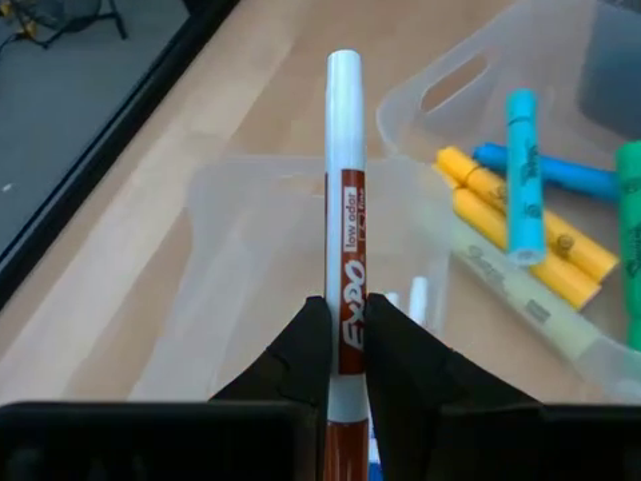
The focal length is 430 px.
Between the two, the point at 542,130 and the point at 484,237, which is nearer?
the point at 484,237

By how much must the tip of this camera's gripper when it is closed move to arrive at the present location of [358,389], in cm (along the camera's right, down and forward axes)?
(0.2, 1.4, -1.2)

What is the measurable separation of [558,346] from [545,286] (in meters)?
0.031

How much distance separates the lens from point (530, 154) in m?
0.253

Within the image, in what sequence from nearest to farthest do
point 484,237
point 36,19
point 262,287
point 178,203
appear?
point 484,237, point 262,287, point 178,203, point 36,19

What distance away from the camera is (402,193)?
0.237 meters

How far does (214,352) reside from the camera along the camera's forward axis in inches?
10.74

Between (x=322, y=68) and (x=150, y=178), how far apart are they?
183 millimetres

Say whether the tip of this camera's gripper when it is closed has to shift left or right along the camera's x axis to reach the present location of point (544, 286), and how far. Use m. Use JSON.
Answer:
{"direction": "right", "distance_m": 0.111}

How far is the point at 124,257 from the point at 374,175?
210mm

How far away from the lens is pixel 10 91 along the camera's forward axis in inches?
97.74

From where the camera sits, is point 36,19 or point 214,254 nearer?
point 214,254

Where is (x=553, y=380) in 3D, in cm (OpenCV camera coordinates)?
(12.0, 7.2, 22.5)

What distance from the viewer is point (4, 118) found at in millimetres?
2343

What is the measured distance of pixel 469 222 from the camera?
0.266 meters

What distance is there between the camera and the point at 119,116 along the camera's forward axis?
15.65 inches

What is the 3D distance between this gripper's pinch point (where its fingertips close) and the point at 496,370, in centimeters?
16.0

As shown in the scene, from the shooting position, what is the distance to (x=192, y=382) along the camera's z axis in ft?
0.871

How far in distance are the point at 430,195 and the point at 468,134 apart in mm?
109

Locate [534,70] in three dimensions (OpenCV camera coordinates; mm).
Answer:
(140, -112, 287)

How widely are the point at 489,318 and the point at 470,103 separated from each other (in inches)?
5.46

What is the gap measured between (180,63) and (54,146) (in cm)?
205.1

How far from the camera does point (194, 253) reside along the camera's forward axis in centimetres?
31.9

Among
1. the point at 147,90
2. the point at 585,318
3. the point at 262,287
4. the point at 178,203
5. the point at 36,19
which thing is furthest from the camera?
the point at 36,19

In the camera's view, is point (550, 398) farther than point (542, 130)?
No

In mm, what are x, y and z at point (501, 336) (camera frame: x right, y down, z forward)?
(100, 53, 242)

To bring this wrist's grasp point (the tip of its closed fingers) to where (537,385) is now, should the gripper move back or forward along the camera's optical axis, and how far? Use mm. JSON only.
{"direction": "forward", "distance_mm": 116}
